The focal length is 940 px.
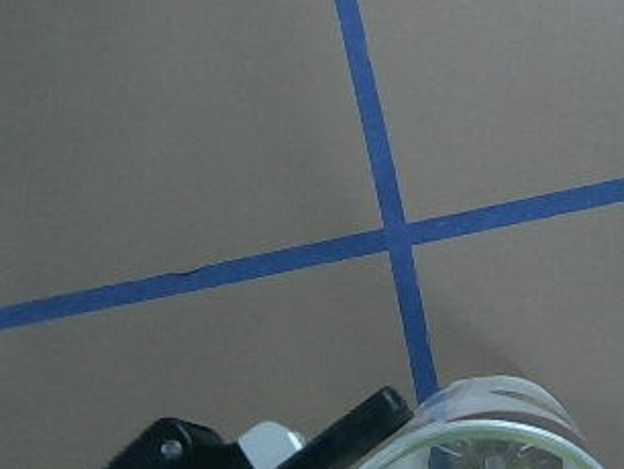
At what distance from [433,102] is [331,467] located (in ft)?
0.714

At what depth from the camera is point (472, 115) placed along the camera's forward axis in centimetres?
40.6

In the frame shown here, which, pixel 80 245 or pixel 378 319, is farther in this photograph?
pixel 80 245

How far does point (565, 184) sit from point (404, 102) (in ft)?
0.260

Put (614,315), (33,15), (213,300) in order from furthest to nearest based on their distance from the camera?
(33,15) > (213,300) > (614,315)

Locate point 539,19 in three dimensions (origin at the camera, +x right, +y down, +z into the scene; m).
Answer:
(0.100, -0.095, 0.403)

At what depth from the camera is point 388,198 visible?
411 millimetres

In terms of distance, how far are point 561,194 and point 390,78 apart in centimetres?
9.2

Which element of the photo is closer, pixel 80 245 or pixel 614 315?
pixel 614 315

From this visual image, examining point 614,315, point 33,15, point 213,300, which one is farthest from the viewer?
point 33,15

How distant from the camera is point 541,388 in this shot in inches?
15.25

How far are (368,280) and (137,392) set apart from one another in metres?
0.113

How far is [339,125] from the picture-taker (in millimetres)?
419

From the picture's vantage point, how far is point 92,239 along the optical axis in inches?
17.27

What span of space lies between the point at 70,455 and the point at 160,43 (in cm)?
18.8

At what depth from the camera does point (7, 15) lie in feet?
1.502

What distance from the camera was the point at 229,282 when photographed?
42.3 cm

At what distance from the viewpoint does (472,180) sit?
0.404m

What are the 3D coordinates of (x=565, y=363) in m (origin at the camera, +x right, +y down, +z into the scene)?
(0.107, 0.055, 0.389)

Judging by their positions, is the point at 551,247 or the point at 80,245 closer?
the point at 551,247

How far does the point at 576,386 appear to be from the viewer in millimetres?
387

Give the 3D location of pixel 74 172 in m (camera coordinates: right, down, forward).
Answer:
(-0.107, -0.029, 0.444)

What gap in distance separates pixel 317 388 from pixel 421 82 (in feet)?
0.463
